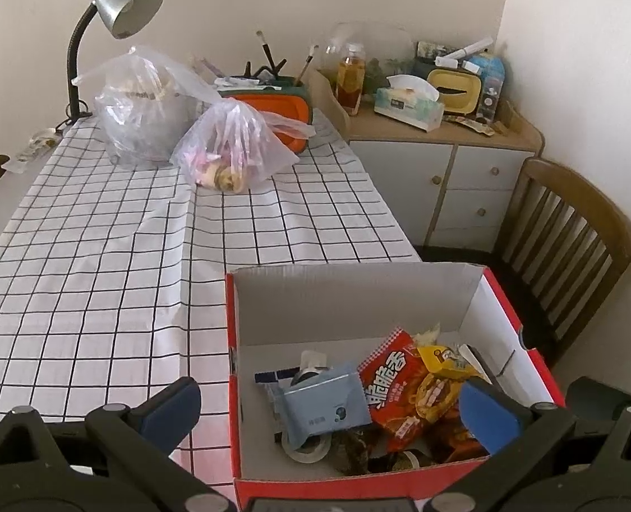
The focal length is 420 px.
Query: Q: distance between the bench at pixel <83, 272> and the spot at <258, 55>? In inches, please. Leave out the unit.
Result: 30.9
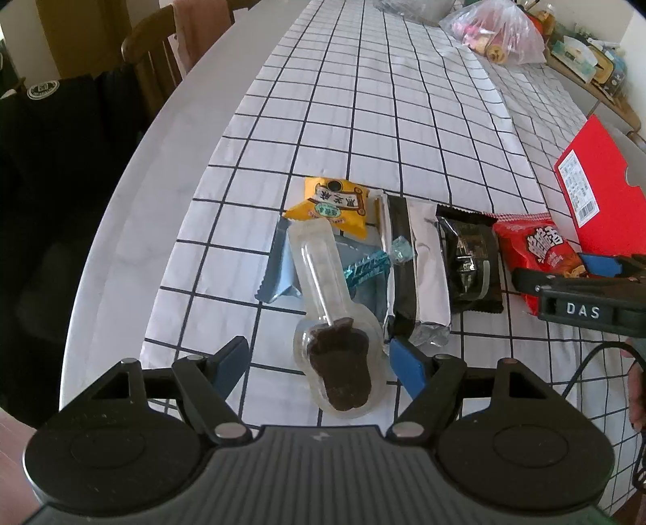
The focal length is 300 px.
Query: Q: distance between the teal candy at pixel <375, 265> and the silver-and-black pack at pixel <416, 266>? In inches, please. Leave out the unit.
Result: 1.2
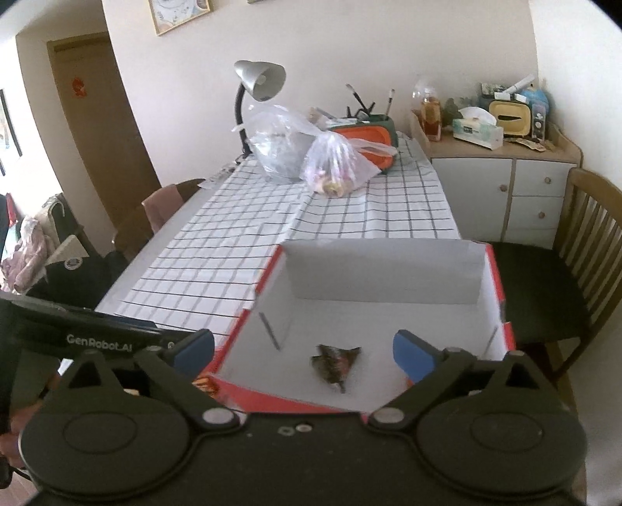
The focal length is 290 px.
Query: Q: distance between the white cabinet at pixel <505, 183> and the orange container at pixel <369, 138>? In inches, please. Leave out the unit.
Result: 18.9
